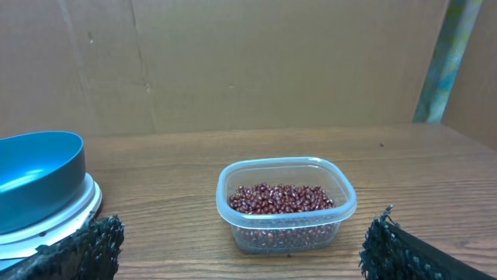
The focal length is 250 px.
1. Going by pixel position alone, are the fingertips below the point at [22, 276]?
nope
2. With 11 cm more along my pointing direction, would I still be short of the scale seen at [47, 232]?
yep
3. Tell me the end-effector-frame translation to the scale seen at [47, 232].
left 0.244 m, down 0.159 m and forward 0.157 m
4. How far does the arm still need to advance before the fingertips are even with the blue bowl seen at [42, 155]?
approximately 0.264 m
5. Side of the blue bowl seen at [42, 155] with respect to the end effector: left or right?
left
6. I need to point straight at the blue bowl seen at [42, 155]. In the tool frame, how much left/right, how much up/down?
left 0.316 m and down 0.112 m
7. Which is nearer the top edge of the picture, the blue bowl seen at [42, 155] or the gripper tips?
the blue bowl seen at [42, 155]
